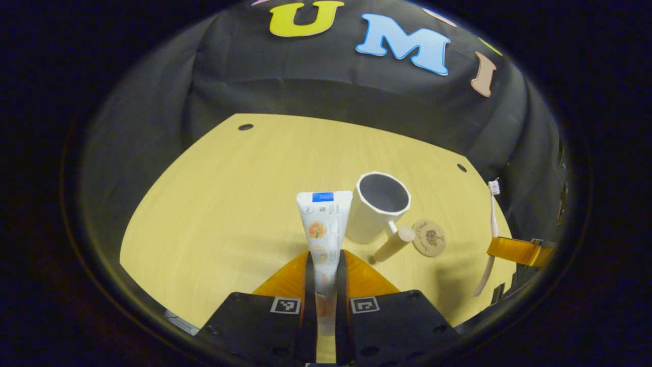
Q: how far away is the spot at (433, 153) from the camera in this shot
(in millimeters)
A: 582 millimeters, roughly.
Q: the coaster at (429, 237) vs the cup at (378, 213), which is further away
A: The more distant is the coaster.
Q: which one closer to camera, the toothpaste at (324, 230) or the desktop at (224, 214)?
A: The closer one is the toothpaste.
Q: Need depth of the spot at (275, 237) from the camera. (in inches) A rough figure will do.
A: It's about 10 inches away.
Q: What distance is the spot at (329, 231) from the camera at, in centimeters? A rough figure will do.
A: It's roughly 11 centimeters from the lens.
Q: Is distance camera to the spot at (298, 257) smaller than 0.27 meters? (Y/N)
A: Y
